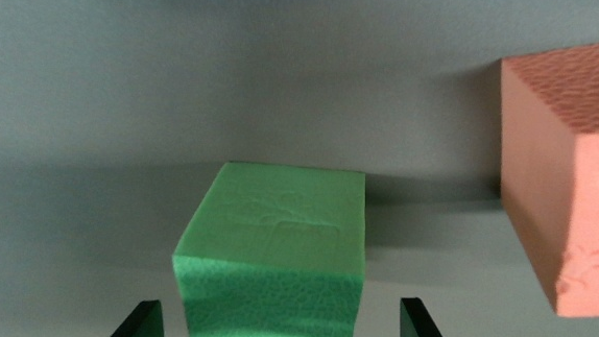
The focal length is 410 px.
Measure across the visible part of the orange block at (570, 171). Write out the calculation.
Real size: about 8.2 cm
Edges: (570, 49), (570, 316)
Size in pixels = 316 - 49 = 267 px
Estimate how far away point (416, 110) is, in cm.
14.9
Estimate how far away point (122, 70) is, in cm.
15.4
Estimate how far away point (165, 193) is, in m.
0.183
